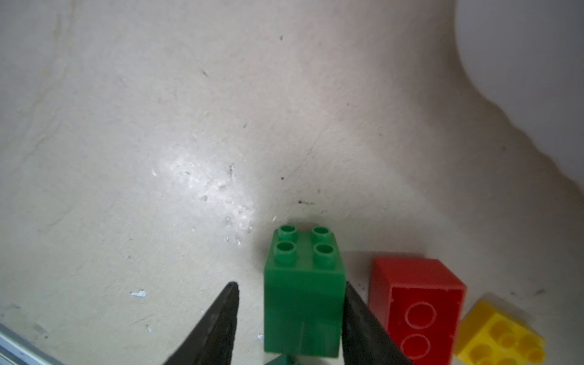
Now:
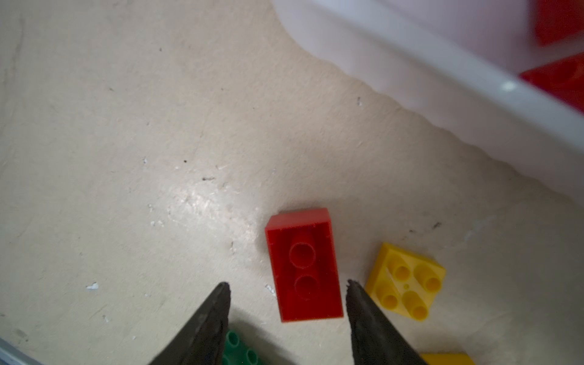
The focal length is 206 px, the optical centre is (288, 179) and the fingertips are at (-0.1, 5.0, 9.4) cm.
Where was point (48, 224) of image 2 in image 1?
[93, 218]
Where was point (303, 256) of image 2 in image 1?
[421, 317]
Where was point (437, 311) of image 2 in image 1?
out of view
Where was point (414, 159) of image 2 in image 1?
[540, 224]
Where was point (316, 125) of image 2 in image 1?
[447, 168]
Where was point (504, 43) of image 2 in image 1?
out of view
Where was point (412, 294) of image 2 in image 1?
[510, 361]
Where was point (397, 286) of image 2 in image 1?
[495, 351]
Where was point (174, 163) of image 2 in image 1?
[268, 177]
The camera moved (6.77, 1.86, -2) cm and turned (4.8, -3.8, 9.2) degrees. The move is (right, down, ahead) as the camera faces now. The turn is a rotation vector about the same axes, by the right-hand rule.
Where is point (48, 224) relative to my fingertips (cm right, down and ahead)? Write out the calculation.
Match in image 1: (93, 218)
Lens distortion: small
Without the rotation = (93, 218) rotated by (-4.8, 3.8, -9.2) degrees = (123, 262)
Shift in x = 123 − 48 = 75 px
Pixels from centre = 123 − 288 = -165 px
Depth = (focal length × move right − pixels from centre × move ahead) / shift = (206 × 6.77 − (-165) × (-2)) / 75 = (1394.62 − 330) / 75 = 1064.62 / 75 = 14.2 cm
Right of the camera ≈ -16.6 cm
Down from the camera ≈ 2.9 cm
From the fingertips = (right, down, depth) − fingertips = (-16.6, 2.9, 14.2) − (-0.1, 5.0, 9.4) = (-16.5, -2.1, 4.8) cm
Would closing now pinch that exact spot? no
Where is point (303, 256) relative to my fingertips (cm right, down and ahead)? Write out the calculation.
Match in image 1: (421, 317)
Lens distortion: small
Without the rotation = (421, 317) rotated by (-4.8, 3.8, -9.2) degrees = (475, 324)
Shift in x = 475 − 303 = 172 px
Pixels from centre = 475 − 288 = 187 px
Depth = (focal length × move right − pixels from centre × move ahead) / shift = (206 × 6.77 − 187 × (-2)) / 172 = (1394.62 − (-374)) / 172 = 1768.62 / 172 = 10.3 cm
Right of the camera ≈ 0.7 cm
Down from the camera ≈ 3.6 cm
From the fingertips = (right, down, depth) − fingertips = (0.7, 3.6, 10.3) − (-0.1, 5.0, 9.4) = (0.8, -1.4, 0.9) cm
Would closing now pinch that exact spot? maybe
